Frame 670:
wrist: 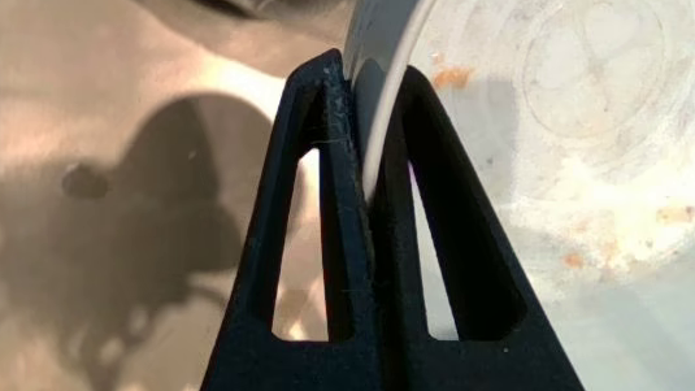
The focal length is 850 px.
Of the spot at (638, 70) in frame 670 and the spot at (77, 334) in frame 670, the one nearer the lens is the spot at (638, 70) in frame 670.
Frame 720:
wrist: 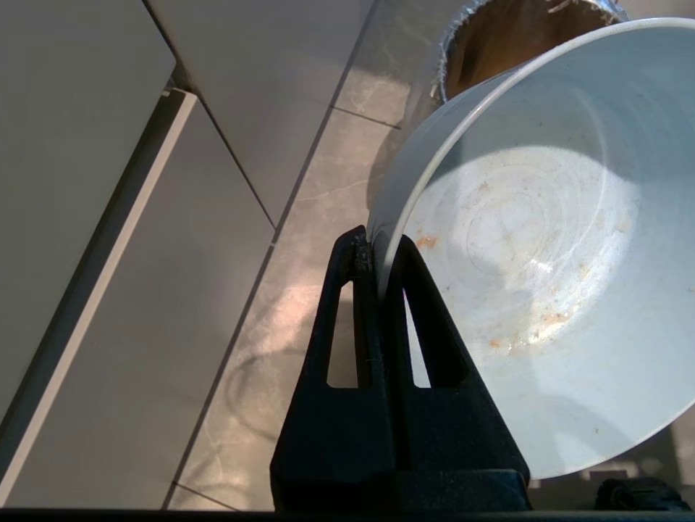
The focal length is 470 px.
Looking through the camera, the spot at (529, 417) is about 21 centimeters away.
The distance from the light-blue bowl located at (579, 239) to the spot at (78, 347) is 27 centimeters.
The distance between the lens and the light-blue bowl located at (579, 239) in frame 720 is 22 centimeters.
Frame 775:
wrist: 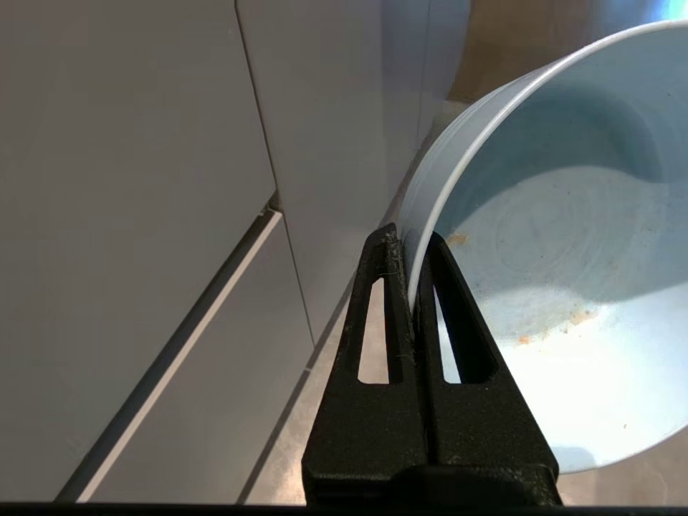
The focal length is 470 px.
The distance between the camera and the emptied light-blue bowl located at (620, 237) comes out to 22 centimeters.
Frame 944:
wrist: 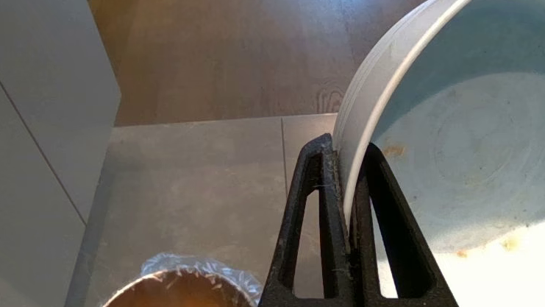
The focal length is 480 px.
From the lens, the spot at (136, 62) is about 133 centimeters away.
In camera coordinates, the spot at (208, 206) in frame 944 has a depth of 98 centimeters.
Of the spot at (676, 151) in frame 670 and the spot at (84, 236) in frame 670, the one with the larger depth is the spot at (84, 236) in frame 670.
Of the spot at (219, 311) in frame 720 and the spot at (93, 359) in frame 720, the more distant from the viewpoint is the spot at (219, 311) in frame 720.
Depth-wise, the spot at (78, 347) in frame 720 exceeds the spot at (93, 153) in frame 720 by 4 centimeters.
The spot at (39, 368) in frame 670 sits 65 centimeters from the camera.
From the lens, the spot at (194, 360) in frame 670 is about 68 centimeters away.
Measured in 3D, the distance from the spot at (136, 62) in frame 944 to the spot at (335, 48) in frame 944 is 54 centimeters.
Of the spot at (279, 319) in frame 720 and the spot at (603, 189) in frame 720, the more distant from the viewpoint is the spot at (279, 319) in frame 720.
